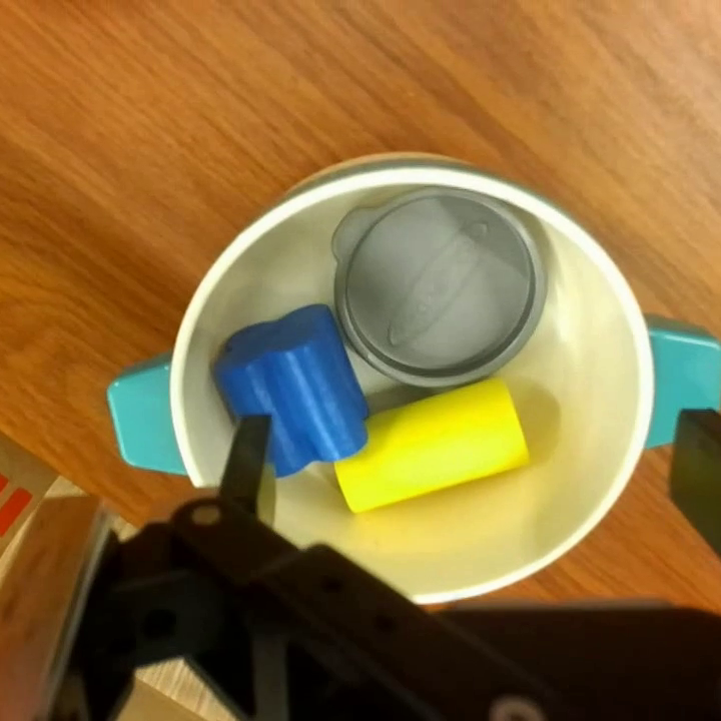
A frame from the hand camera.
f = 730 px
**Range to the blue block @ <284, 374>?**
The camera sees the blue block @ <284, 374> at a depth of 21.4 centimeters.

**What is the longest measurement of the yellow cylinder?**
The estimate for the length of the yellow cylinder is 6.0 centimeters.

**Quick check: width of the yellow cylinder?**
Width-wise, the yellow cylinder comes in at 2.8 centimeters.

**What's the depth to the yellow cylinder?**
The range from the camera to the yellow cylinder is 23.0 centimeters.

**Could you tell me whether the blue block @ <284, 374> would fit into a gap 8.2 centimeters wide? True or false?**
True.

